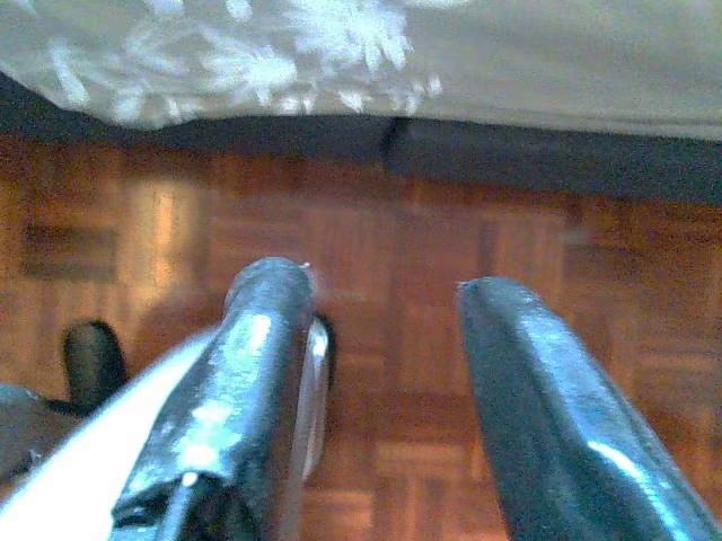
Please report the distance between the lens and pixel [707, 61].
Maybe 346 millimeters.
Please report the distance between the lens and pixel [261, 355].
Maybe 64 millimeters.
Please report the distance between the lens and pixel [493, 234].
Maybe 719 millimeters.
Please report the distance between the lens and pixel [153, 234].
Maybe 678 millimeters.
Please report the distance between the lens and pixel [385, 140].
Maybe 597 millimeters.
